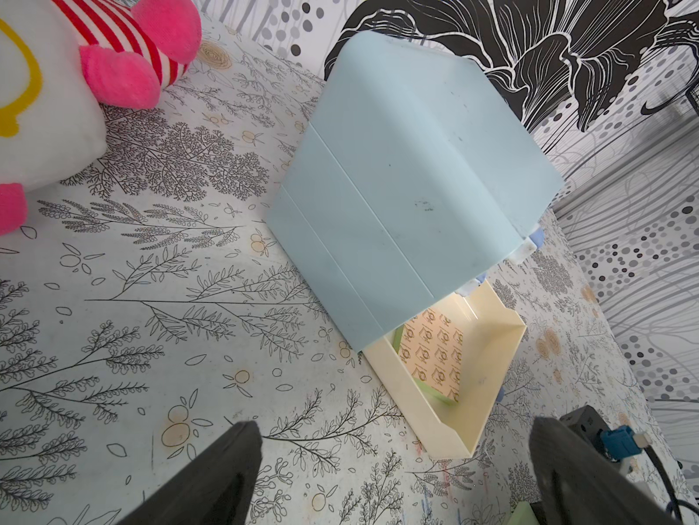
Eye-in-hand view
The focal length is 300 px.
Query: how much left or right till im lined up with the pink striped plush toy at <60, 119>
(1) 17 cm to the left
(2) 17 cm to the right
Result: 1
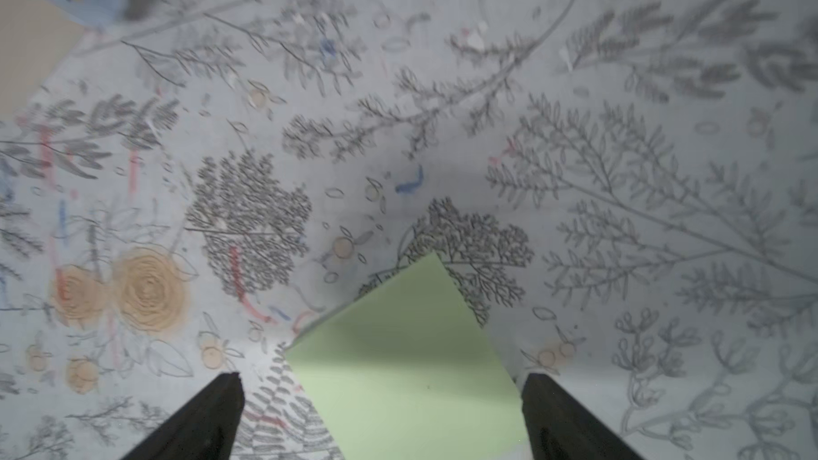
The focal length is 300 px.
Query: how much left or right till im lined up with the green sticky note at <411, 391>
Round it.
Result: 1 cm to the right.
